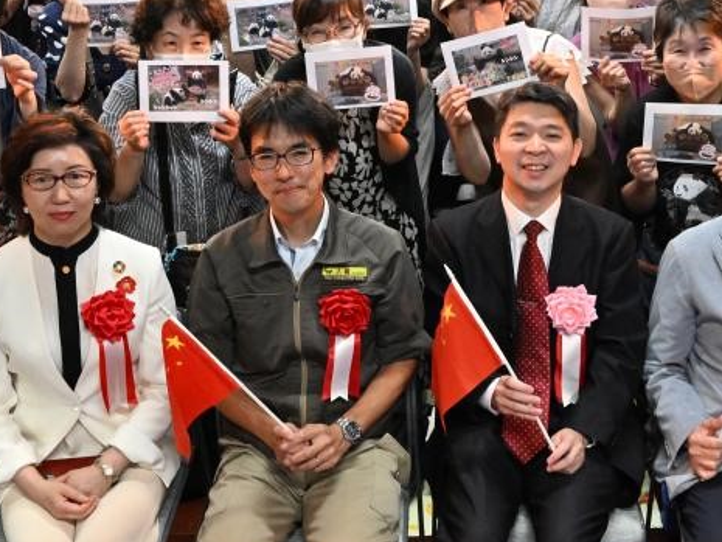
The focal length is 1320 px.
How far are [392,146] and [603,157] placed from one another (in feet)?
2.15

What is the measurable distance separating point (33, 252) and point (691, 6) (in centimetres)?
198

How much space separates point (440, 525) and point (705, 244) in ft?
3.13

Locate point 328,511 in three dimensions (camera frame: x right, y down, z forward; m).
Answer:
(-0.07, 0.57, 3.20)

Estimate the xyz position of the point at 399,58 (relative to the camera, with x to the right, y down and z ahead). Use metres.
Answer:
(0.12, -0.66, 4.09)

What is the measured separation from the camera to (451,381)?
3.21m

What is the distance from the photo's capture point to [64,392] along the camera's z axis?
3.41m

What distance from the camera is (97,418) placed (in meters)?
3.41

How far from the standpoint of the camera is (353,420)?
10.8ft

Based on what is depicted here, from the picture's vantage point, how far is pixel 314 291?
10.9ft

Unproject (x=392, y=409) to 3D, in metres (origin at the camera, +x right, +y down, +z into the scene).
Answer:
(0.08, 0.35, 3.39)

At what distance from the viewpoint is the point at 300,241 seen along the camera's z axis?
334 centimetres

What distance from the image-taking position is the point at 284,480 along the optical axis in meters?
3.32

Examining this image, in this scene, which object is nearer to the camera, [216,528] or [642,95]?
[216,528]

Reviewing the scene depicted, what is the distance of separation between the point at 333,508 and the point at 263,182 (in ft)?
2.64

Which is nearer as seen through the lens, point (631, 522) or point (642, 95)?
point (631, 522)

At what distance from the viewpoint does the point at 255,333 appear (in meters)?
3.32

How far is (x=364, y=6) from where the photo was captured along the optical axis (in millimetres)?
4272

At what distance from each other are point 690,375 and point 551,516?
1.77ft

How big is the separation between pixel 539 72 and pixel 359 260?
1.05 m

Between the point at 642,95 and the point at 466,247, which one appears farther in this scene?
the point at 642,95
